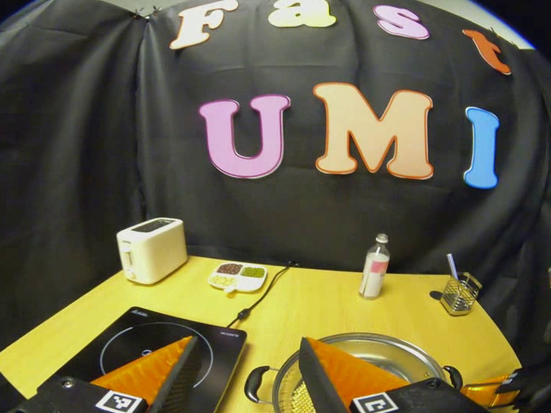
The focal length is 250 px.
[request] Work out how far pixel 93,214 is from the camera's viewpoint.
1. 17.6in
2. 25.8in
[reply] 2. 25.8in
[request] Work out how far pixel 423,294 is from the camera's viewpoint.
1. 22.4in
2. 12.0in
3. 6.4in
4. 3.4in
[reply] 1. 22.4in
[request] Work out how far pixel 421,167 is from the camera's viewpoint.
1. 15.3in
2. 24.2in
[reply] 2. 24.2in
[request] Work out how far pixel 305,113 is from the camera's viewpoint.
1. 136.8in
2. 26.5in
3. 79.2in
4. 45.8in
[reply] 2. 26.5in
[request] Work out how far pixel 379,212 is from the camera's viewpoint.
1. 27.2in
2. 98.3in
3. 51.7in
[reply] 1. 27.2in
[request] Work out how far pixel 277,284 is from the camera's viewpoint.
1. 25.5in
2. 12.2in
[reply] 1. 25.5in
